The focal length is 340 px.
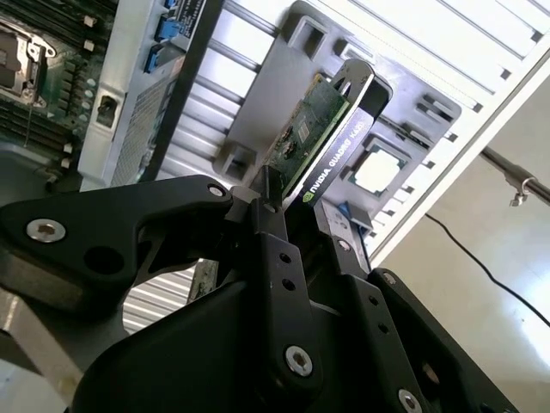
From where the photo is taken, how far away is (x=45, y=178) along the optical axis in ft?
1.203

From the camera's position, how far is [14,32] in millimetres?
319

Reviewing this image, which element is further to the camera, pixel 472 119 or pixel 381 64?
pixel 472 119

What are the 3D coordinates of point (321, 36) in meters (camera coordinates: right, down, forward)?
(0.043, -0.152, 0.305)

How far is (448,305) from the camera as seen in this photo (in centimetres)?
175.2

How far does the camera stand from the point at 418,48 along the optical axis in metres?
0.347

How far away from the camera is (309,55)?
0.336 metres

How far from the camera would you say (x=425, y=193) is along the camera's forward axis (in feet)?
1.437

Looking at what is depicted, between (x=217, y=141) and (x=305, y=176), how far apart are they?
0.290 m

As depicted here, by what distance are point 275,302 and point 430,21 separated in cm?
36.7

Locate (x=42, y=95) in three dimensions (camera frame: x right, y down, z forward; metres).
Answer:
(-0.242, -0.115, 0.351)

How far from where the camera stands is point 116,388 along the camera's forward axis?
5.1cm

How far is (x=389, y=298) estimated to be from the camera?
0.106 meters

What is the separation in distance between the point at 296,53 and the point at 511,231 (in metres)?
1.596

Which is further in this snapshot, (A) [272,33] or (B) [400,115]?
(B) [400,115]

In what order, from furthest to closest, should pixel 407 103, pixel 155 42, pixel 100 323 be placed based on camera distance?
pixel 407 103 > pixel 155 42 > pixel 100 323

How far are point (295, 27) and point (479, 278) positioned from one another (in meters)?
1.764

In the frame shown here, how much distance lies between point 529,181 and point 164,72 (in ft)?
1.764

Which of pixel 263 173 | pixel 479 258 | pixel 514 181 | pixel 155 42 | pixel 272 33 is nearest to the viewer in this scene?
pixel 263 173

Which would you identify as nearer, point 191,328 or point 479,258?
point 191,328

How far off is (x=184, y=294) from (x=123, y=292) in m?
0.495

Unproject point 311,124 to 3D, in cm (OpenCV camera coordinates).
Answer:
(1.5, -3.3, 13.9)

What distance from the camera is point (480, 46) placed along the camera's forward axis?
0.346 metres
